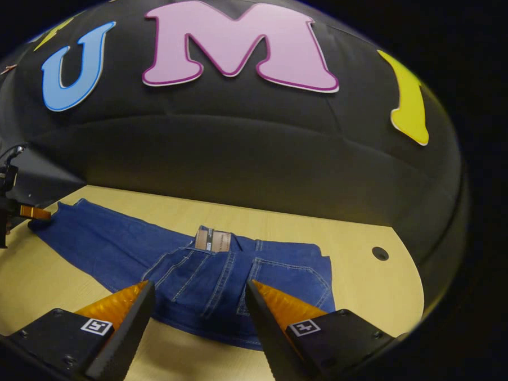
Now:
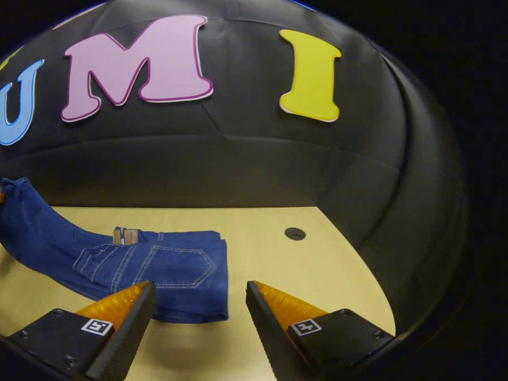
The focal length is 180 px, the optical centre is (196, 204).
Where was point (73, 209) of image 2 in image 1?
[130, 193]
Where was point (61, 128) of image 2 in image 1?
[140, 94]
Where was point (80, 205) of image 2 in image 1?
[144, 191]
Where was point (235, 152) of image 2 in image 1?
[348, 159]
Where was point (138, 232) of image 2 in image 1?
[231, 236]
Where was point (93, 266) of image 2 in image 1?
[179, 282]
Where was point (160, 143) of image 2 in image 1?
[274, 132]
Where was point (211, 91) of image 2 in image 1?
[337, 88]
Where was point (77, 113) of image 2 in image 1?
[168, 78]
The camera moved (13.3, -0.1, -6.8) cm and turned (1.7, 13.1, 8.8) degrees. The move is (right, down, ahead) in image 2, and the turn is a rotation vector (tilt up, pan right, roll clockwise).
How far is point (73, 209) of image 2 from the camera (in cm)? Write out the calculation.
Match in image 1: (130, 193)
Lens distortion: too large to triangulate
Estimated depth ≈ 53.3 cm
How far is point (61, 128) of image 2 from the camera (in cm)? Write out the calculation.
Match in image 1: (140, 94)
Lens distortion: too large to triangulate
Estimated depth ≈ 33.6 cm
